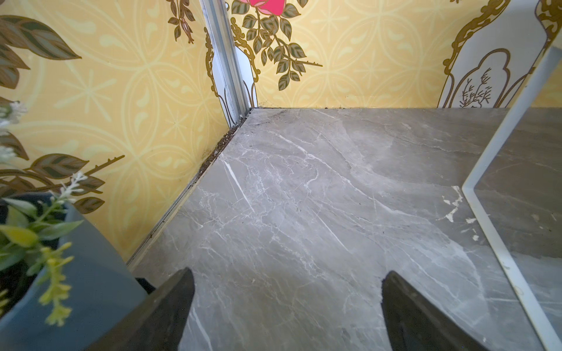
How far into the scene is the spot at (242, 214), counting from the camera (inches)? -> 10.4 in
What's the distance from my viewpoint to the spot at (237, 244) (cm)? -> 23.3 cm
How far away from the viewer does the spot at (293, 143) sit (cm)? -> 37.2 cm
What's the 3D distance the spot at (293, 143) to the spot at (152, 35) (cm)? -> 27.3 cm
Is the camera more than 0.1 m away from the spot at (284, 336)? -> Yep
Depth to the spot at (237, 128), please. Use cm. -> 44.1 cm
